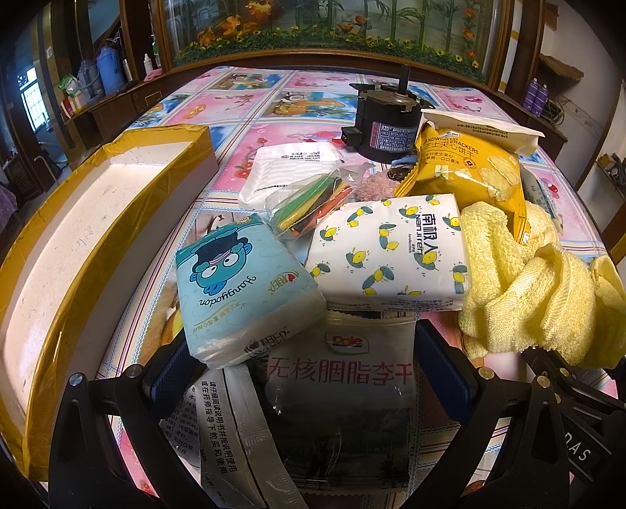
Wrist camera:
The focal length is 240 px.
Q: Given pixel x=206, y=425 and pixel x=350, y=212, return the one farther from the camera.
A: pixel x=350, y=212
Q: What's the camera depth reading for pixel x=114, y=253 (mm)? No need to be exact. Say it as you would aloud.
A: one hundred millimetres
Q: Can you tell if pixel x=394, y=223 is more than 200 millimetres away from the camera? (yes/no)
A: no
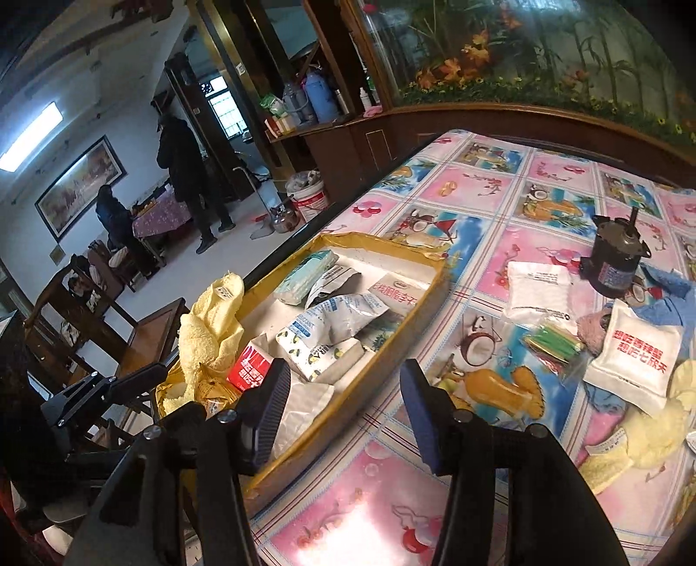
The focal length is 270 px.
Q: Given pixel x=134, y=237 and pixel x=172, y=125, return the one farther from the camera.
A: pixel x=134, y=237
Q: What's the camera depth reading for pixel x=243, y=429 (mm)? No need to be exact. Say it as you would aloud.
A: seventy-one millimetres
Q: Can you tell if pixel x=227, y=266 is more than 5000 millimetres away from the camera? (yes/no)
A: no
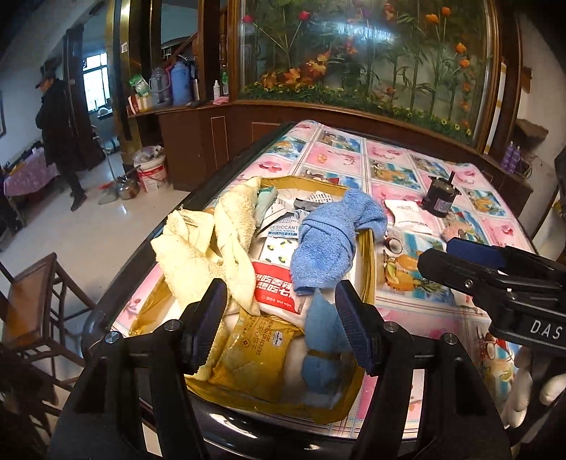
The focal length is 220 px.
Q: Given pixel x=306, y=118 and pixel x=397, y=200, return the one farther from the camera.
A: pixel x=306, y=118
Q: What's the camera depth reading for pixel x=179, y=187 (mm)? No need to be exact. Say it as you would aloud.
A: one thousand seven hundred fourteen millimetres
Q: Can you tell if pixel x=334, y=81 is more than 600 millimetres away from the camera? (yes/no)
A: yes
